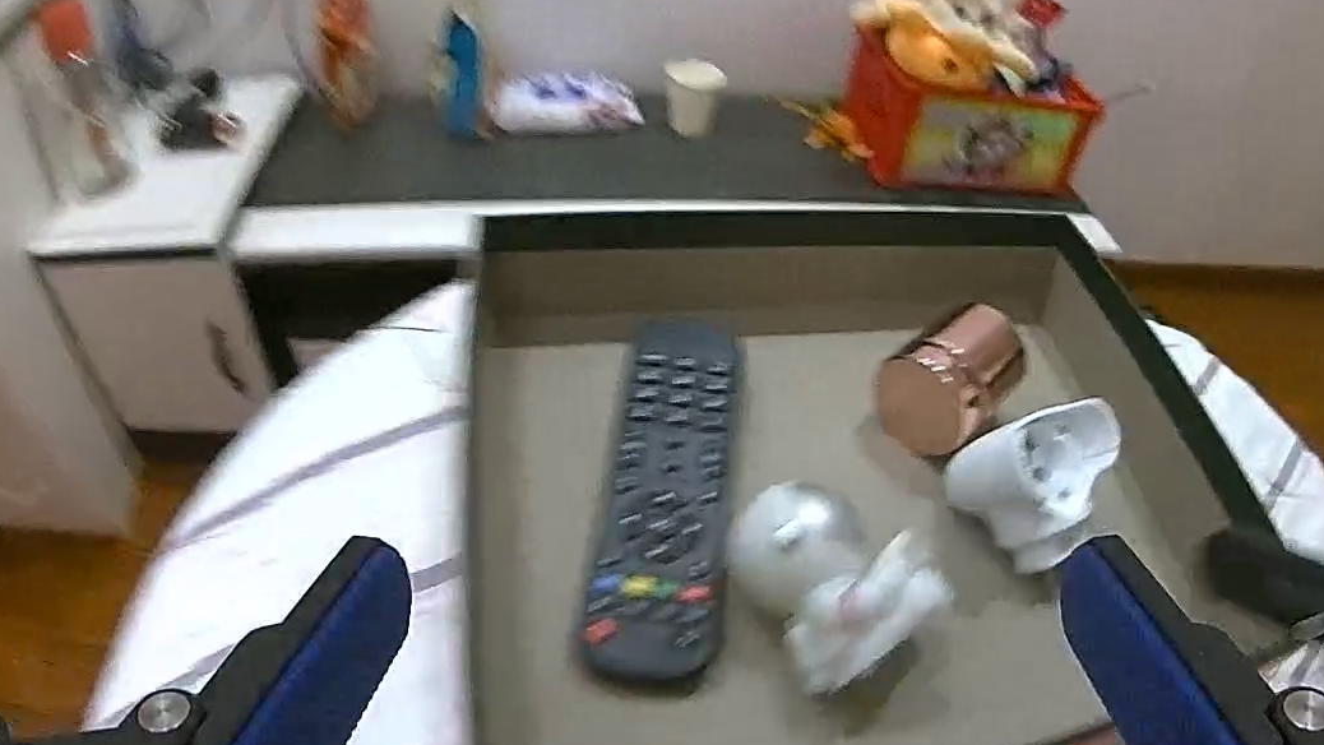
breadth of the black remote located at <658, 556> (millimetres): 43
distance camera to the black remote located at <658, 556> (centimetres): 25.1
